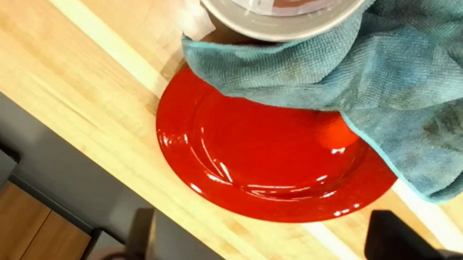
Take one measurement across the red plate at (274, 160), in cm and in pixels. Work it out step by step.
Actual size ≈ 26.0 cm
Opposite edges: (155, 121), (383, 193)
Apparent size = √((383 - 155)² + (193 - 121)²) = 239 px
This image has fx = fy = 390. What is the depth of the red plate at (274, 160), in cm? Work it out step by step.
Depth = focal length × actual size / apparent size = 390 × 26.0 / 239 = 42.4 cm
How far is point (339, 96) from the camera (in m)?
0.297
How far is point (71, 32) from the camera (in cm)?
40.2
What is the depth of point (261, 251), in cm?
61.7
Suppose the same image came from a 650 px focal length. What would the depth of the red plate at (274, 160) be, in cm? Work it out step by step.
Depth = focal length × actual size / apparent size = 650 × 26.0 / 239 = 70.7 cm
